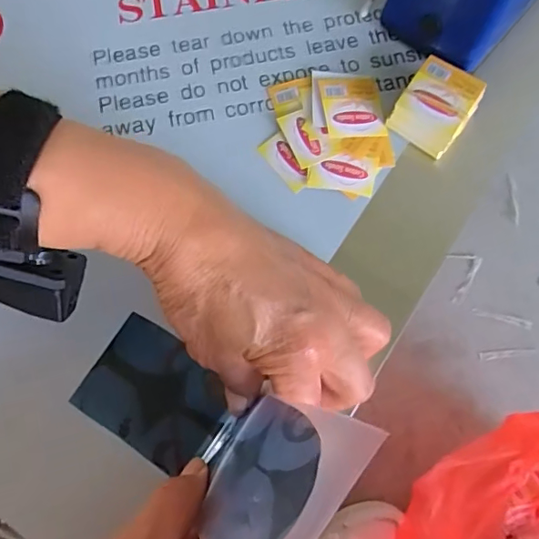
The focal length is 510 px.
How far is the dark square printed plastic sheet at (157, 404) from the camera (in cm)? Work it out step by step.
Edges: (103, 352), (214, 432)
Real size ≈ 7.5 cm
Size in the image = √((214 - 103)² + (432 - 352)²) = 137 px
Depth = focal length × real size / size in the image = 510 × 7.5 / 137 = 27.9 cm
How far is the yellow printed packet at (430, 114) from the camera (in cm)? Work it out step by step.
Edges: (460, 69), (410, 144)
Real size ≈ 5.6 cm
Size in the image = √((460 - 410)² + (144 - 69)²) = 90 px
Depth = focal length × real size / size in the image = 510 × 5.6 / 90 = 31.7 cm
